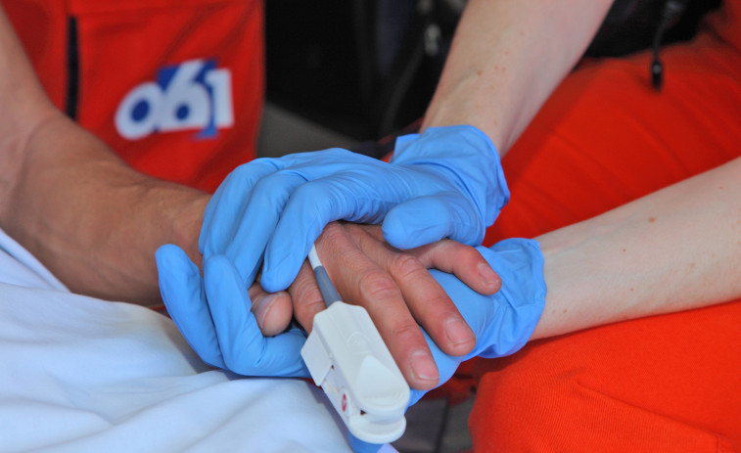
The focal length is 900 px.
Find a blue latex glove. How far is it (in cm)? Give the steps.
Pixel: (354, 194)
Edge pixels: (202, 229), (501, 170)
Apparent size = √((501 − 202)² + (229 − 170)²) = 305 px
Real size ≈ 17.4 cm
Depth = focal length × real size ÷ apparent size = 900 × 17.4 ÷ 305 = 51.3 cm
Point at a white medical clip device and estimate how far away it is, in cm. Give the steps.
Pixel: (354, 367)
Edge pixels: (309, 251), (390, 441)
Apparent size = √((390 − 309)² + (441 − 251)²) = 207 px
Real size ≈ 9.5 cm
Depth = focal length × real size ÷ apparent size = 900 × 9.5 ÷ 207 = 41.3 cm
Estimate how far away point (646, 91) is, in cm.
66.1
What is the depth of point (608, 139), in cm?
63.0
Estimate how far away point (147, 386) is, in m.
0.46
